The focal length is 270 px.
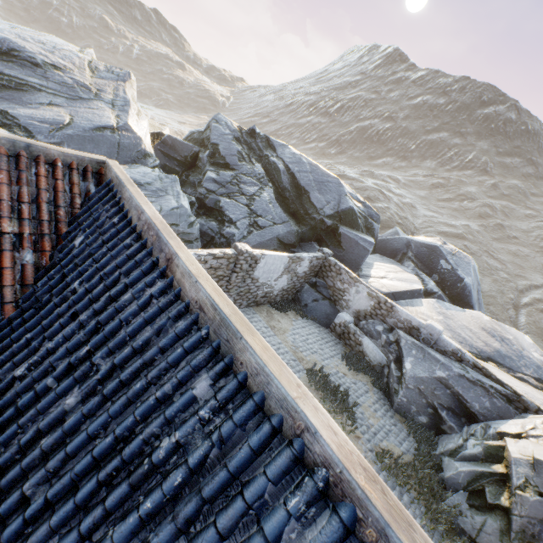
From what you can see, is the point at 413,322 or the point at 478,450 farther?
the point at 413,322

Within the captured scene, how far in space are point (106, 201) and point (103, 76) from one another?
1876cm

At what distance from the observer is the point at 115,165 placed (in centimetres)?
418

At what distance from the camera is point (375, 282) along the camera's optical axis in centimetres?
1638

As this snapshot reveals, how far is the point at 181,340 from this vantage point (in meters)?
2.30

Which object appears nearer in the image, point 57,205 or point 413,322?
point 57,205

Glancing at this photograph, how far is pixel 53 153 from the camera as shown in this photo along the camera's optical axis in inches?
150

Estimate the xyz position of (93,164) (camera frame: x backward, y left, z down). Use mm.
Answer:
(-4168, 2729, -1648)

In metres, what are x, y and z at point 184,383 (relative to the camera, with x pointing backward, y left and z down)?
(-2.07, 0.66, 0.85)

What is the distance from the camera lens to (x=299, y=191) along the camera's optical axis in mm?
18047

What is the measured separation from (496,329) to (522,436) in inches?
354

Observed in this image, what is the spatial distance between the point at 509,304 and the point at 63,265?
39.9m

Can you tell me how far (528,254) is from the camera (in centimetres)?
4266

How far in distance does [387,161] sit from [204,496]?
81.1 metres

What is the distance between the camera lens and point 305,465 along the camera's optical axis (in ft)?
5.08

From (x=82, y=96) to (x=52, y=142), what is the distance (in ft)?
15.5

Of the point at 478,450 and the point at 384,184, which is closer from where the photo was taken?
the point at 478,450

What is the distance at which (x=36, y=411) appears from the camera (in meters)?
2.36

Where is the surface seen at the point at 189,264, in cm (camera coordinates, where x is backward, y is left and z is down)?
(-258, 78, -7)

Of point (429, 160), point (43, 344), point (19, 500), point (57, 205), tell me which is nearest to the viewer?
point (19, 500)

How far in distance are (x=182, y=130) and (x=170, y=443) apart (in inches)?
3525

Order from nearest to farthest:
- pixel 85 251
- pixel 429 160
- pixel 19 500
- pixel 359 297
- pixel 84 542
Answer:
pixel 84 542 → pixel 19 500 → pixel 85 251 → pixel 359 297 → pixel 429 160

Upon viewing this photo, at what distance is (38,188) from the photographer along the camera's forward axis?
3.67 metres
